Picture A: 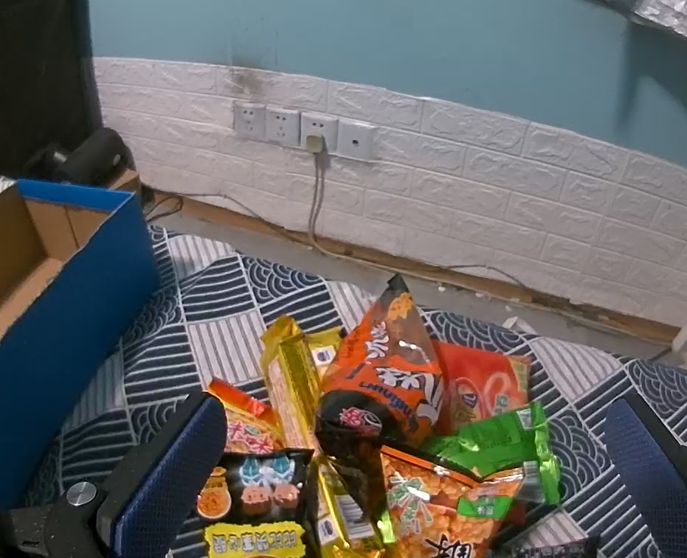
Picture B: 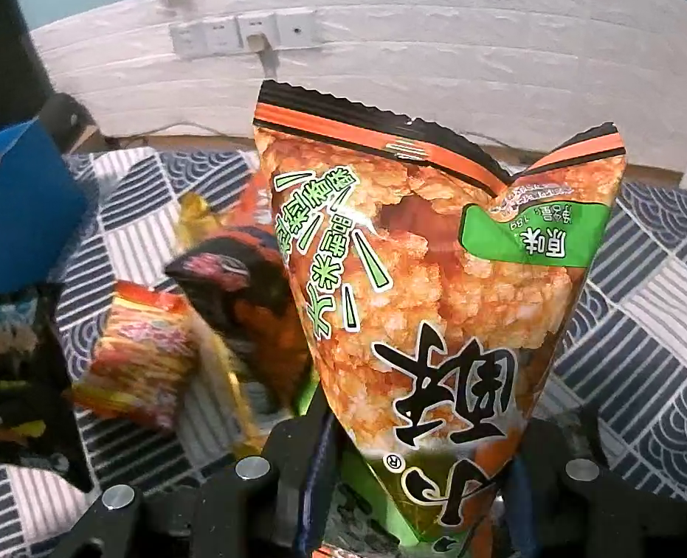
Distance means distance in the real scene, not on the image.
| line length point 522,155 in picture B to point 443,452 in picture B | 90 cm |
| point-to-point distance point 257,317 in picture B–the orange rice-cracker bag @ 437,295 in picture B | 15 cm |
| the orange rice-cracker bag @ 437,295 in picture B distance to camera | 7 cm |
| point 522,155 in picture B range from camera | 86 cm |
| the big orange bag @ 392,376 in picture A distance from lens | 28 cm |
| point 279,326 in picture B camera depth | 22 cm |
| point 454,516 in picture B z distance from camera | 8 cm |
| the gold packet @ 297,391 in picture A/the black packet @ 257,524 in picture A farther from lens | the gold packet |
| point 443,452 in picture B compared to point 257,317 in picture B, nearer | point 443,452 in picture B |
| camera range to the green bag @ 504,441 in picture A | 28 cm |
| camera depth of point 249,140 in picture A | 100 cm |
